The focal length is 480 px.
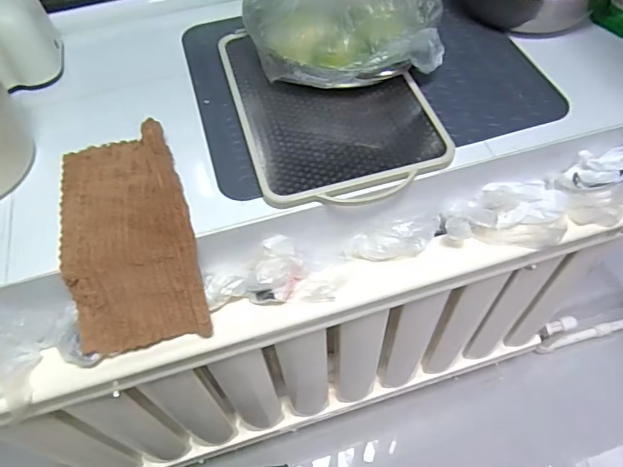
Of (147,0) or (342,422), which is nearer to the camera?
(147,0)

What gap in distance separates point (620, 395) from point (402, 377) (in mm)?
716

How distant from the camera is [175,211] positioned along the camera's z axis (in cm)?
56.4

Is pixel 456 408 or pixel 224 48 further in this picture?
pixel 456 408

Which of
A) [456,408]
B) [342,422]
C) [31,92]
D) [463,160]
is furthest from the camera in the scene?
[456,408]

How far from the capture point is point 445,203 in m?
0.669

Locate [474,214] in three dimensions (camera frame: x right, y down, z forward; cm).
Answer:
(21.6, -2.5, 64.1)

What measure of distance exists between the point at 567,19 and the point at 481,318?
1.665 ft

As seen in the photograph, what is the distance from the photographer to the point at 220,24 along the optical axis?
76.0cm

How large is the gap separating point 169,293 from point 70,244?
0.126m

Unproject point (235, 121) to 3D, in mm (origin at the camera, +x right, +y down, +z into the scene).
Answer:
(-102, -150, 651)

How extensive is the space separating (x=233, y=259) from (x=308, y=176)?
16.1 cm

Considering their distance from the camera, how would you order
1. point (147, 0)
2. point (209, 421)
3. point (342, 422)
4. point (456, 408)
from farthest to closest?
point (456, 408)
point (342, 422)
point (209, 421)
point (147, 0)

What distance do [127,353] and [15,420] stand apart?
13.6 cm

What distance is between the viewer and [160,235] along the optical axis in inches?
21.82

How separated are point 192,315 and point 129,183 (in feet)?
0.589

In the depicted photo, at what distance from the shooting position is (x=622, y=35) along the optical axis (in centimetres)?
73.6

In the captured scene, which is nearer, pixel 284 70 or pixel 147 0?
pixel 284 70

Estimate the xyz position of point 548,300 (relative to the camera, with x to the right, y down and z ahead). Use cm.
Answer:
(45.8, 13.0, 93.7)

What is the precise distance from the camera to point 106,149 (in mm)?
630

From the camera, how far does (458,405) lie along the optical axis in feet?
4.890

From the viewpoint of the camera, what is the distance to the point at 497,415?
147.2cm

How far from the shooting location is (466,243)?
0.663 metres
